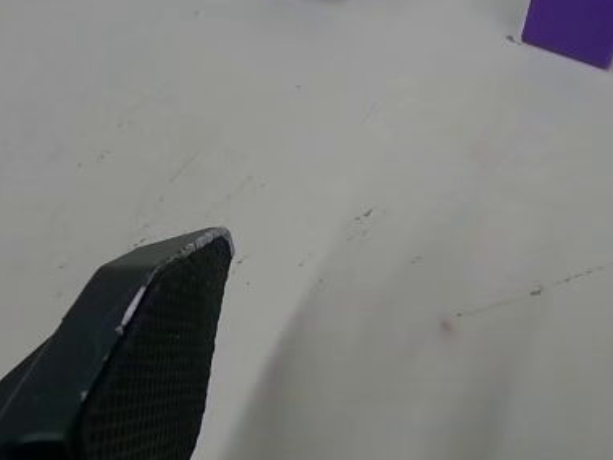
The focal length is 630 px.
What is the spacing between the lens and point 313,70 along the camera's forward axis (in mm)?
186

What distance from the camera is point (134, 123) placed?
0.18 m

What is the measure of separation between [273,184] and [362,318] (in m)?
0.04

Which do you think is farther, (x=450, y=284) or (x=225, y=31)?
(x=225, y=31)

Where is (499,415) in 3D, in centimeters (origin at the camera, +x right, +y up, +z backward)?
(3.9, -3.7, -12.5)

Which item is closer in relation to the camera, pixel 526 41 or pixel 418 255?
pixel 418 255

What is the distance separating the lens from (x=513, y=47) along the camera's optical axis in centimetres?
18.8

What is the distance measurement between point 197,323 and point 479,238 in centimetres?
8.3

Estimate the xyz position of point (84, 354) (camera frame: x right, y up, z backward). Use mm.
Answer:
(-22, -12, -67)

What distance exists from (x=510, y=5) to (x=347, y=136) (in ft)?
0.26

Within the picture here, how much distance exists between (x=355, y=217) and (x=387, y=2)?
86mm

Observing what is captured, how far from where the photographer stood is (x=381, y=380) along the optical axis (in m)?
0.13

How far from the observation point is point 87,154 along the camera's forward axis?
0.17 metres

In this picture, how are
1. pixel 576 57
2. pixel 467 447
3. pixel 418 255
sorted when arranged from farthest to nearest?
pixel 576 57 > pixel 418 255 > pixel 467 447

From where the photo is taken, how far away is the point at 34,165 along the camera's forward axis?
0.561 feet

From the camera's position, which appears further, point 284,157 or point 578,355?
point 284,157

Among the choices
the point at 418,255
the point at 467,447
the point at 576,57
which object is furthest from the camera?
the point at 576,57

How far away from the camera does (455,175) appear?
0.16 m

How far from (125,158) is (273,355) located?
0.228ft

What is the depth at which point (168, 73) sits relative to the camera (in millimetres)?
188

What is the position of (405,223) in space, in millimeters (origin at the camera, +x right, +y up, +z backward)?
(24, 2, -153)

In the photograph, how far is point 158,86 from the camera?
7.27 inches
